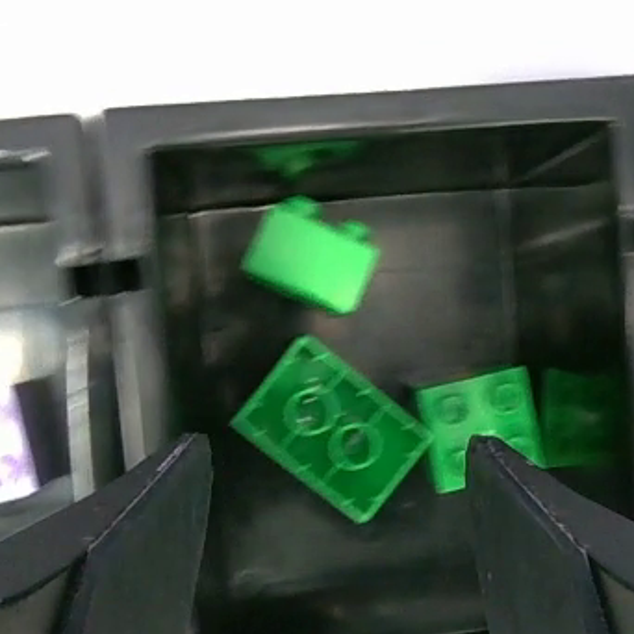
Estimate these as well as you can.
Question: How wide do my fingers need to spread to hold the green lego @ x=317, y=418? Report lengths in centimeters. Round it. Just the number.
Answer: 3

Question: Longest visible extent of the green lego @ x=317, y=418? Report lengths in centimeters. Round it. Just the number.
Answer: 5

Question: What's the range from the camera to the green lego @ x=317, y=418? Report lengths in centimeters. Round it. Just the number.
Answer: 20

